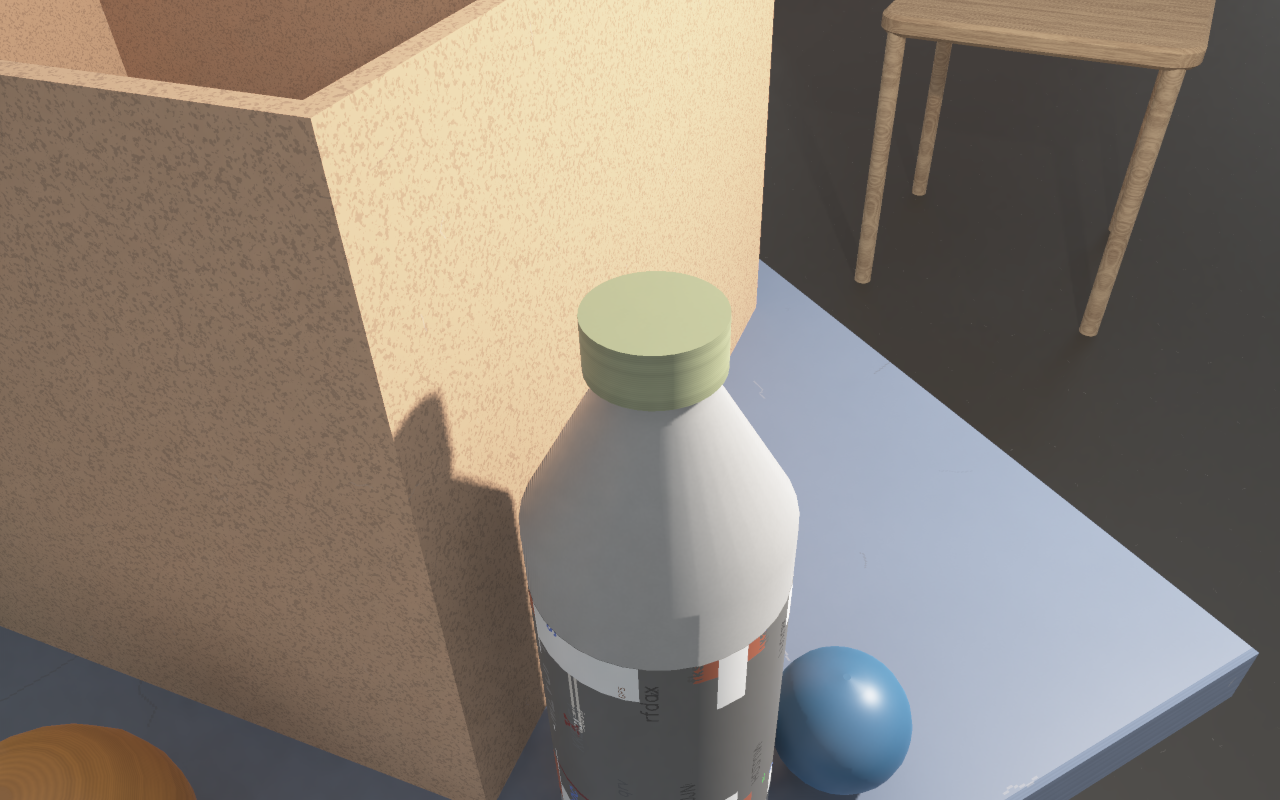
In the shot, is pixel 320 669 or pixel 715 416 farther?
pixel 320 669

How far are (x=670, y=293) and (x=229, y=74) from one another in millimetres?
452

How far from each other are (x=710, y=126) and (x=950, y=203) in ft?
5.494

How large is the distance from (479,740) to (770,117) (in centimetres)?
217.4

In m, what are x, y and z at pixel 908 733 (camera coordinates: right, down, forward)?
(0.078, 0.097, 0.271)

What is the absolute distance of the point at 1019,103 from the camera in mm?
2285

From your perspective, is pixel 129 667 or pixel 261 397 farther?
pixel 129 667

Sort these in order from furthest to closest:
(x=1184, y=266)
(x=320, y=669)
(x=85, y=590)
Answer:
1. (x=1184, y=266)
2. (x=85, y=590)
3. (x=320, y=669)

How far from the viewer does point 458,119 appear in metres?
0.188

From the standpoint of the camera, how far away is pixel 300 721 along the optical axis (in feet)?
0.972

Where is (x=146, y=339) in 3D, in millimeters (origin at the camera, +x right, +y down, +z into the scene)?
(-107, -13, 201)

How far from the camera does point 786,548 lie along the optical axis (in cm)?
20.1

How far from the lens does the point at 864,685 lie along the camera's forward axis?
0.880 feet

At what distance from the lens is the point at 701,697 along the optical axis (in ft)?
0.683

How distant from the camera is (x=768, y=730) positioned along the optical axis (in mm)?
242

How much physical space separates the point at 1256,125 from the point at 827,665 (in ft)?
7.946

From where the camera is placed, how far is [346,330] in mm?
175
